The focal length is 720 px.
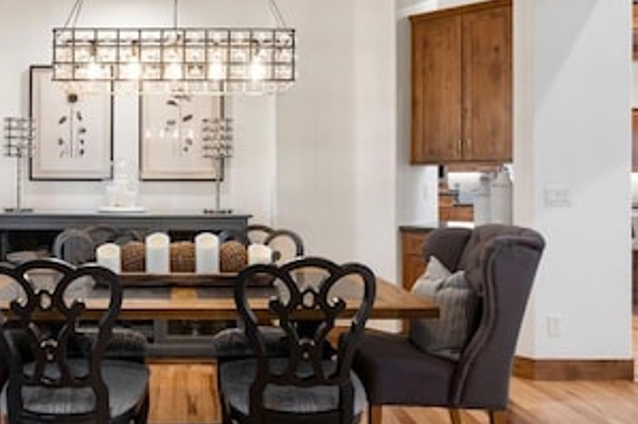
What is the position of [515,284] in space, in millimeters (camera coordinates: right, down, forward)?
(735, 276, 2998)

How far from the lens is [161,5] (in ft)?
18.0

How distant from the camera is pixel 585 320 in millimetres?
4877

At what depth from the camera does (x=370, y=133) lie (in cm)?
557

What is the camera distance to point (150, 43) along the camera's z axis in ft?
10.6

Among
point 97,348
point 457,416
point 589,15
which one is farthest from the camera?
point 589,15

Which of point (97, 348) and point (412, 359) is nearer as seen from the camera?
point (97, 348)

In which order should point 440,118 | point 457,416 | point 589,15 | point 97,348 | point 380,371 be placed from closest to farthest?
point 97,348 → point 380,371 → point 457,416 → point 589,15 → point 440,118

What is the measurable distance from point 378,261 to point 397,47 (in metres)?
1.61

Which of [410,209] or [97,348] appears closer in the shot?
[97,348]

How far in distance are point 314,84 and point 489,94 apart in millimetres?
1256

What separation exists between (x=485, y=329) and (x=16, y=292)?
189 centimetres

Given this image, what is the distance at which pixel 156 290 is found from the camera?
113 inches

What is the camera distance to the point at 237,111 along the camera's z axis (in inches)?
220

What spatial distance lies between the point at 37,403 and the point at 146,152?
3.31 meters

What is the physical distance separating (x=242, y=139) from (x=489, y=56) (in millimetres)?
1902

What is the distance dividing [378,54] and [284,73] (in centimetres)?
225

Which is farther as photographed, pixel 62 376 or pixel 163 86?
pixel 163 86

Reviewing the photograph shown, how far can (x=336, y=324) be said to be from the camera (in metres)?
2.57

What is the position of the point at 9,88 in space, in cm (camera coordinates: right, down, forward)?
(-242, -97, 527)

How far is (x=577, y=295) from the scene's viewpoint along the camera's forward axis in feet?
15.9

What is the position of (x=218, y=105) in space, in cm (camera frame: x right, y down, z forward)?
(-78, -83, 552)

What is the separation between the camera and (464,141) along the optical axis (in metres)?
5.58
